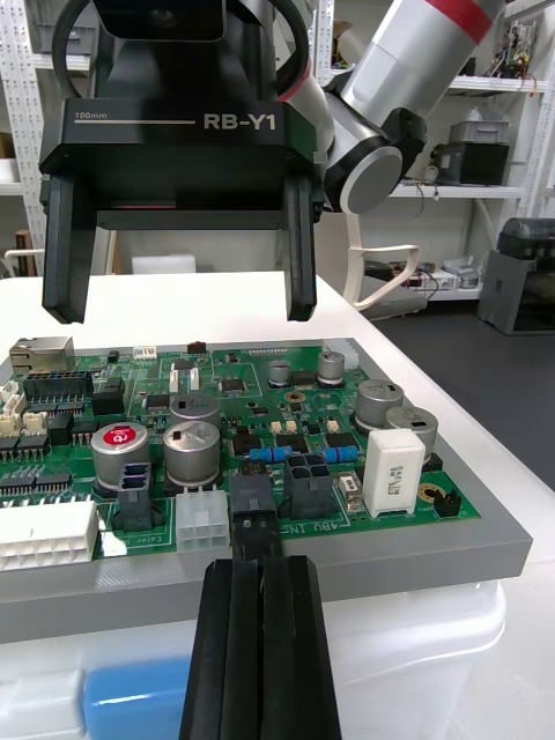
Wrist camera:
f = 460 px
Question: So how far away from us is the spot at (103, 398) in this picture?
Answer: 18.6 centimeters or so.

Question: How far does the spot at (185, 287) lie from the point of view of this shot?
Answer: Roughly 95.8 centimeters.

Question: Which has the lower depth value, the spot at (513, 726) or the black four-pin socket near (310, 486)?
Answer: The closer one is the black four-pin socket near (310, 486).

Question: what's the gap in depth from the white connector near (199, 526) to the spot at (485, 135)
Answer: Depth difference is 265.0 centimeters.

